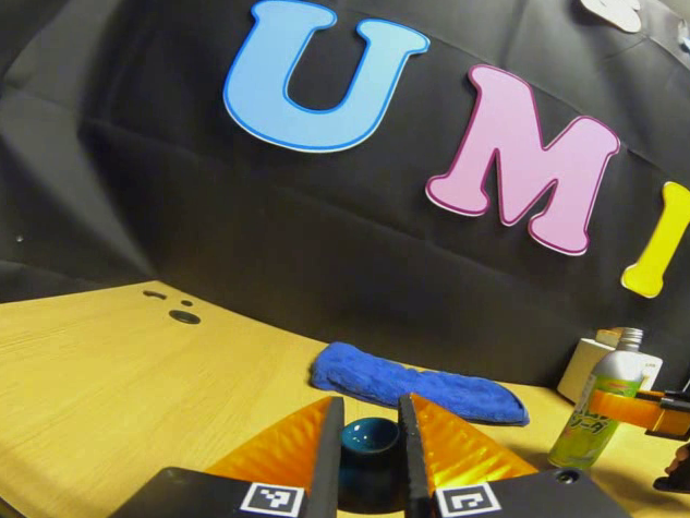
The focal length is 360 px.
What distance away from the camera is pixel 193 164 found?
0.530 m

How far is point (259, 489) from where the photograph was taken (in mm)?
67

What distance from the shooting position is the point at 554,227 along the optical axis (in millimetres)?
535

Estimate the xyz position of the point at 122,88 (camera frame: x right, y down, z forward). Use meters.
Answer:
(-0.417, -0.341, 0.471)

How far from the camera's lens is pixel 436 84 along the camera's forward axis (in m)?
0.520

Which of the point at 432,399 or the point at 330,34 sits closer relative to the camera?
the point at 432,399

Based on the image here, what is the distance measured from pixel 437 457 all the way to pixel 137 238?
0.642 meters

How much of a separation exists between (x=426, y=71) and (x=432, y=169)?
0.208 meters

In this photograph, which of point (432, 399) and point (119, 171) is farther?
point (119, 171)

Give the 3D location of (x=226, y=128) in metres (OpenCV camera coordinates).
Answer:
(-0.200, -0.241, 0.516)

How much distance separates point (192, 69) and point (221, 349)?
0.520m

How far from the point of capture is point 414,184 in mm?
541

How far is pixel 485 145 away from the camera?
1.733 feet

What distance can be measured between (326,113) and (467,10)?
409 millimetres

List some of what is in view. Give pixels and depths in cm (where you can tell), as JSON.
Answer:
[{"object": "blue towel", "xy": [419, 385], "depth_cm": 45.8}, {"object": "wooden table", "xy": [57, 373]}, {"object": "bottle", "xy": [582, 440], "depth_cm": 22.3}, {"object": "dark teal teacup lid", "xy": [370, 441], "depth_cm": 11.4}]

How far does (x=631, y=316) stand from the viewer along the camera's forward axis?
55.2 cm

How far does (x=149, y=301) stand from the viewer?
0.514 m
